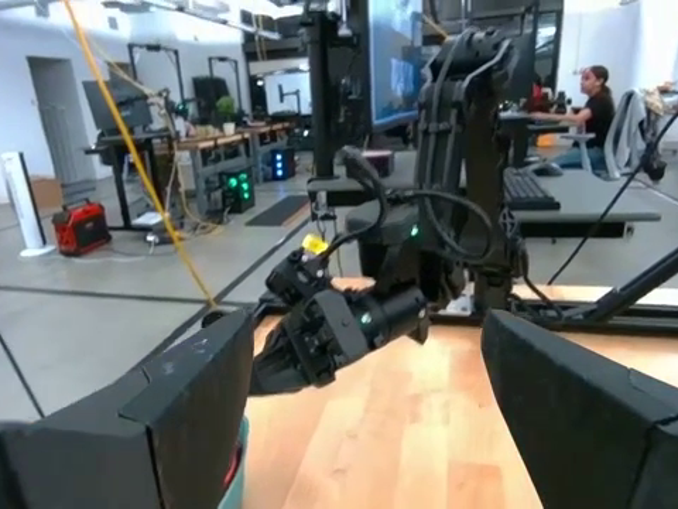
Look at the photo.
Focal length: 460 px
(1) I'd like the distance from the camera to the surface at (370, 317).
Solution: Around 40.8 centimeters.
(2) the surface at (406, 252) or the surface at (482, 137) nearer to camera
Solution: Looks like the surface at (406, 252).
(3) The surface at (55, 95): how much farther than the surface at (441, 71)?
Solution: The surface at (55, 95) sits 499.1 centimeters further back.
(4) depth of the surface at (187, 58)
Solution: It's 524.2 centimeters away.
(5) distance camera the surface at (551, 31)
Solution: 466.8 centimeters, roughly.
